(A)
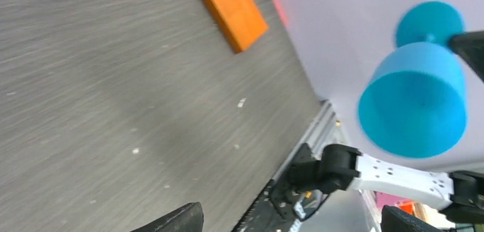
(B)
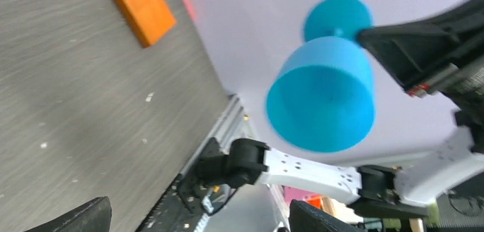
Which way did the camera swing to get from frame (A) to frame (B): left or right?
right
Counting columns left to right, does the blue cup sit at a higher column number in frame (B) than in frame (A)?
no
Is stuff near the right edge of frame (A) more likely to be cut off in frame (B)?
no
